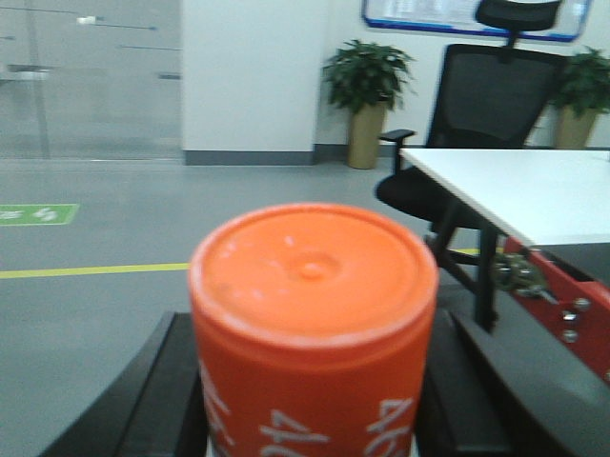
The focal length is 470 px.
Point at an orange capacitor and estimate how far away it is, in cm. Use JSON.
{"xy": [314, 315], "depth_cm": 7.6}
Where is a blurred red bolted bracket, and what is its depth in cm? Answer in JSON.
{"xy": [562, 296], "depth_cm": 70.9}
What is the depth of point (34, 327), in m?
1.672
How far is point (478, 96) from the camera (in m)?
2.089
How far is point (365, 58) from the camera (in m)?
3.445
